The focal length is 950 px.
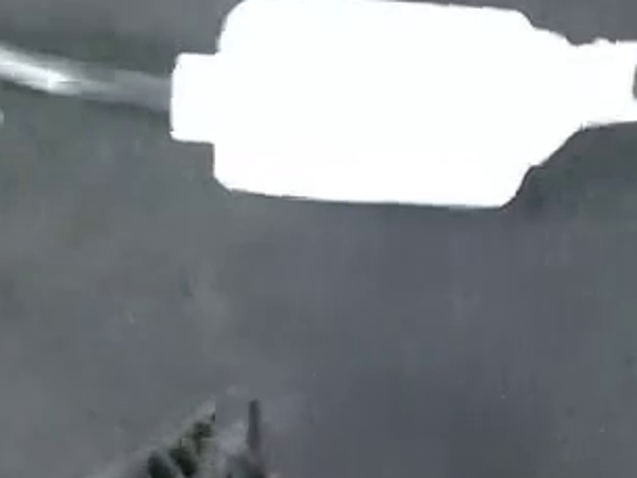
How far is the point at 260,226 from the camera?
171 millimetres

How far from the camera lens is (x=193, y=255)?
170 mm

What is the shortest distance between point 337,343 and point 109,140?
0.180ft

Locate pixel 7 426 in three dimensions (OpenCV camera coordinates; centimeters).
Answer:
(-5.5, 3.3, 16.8)

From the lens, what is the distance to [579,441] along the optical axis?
0.185 meters

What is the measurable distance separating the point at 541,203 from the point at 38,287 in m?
0.093

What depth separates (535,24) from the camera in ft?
0.567

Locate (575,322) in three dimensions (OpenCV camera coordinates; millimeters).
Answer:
(50, 16, 182)

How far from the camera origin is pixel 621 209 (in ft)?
0.591

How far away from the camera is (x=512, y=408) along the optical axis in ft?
0.599

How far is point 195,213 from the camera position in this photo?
169 millimetres

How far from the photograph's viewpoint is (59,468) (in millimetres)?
169

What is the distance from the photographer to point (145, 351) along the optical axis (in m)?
0.170

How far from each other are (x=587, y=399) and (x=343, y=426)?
49 millimetres

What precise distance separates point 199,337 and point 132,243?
0.068 feet

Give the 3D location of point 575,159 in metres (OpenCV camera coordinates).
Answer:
(0.048, -0.015, 0.177)
